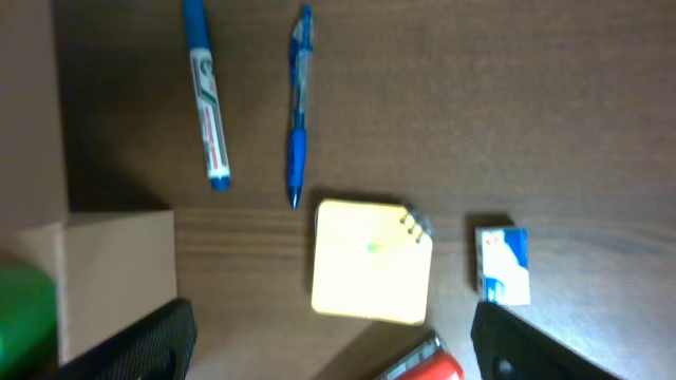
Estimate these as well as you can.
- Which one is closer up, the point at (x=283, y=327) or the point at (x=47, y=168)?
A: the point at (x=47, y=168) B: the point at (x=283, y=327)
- A
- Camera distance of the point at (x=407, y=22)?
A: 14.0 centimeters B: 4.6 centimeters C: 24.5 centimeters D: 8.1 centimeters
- C
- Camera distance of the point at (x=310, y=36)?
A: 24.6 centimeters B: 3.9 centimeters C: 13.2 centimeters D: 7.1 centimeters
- A
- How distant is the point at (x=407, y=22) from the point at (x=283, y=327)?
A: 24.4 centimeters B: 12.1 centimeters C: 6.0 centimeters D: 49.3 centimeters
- A
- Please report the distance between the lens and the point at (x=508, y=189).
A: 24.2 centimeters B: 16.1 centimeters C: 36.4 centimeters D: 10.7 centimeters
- A
